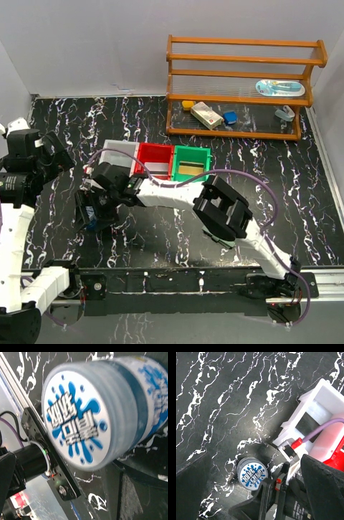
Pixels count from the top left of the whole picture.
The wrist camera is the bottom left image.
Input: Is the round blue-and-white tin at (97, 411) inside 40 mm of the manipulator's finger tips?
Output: No
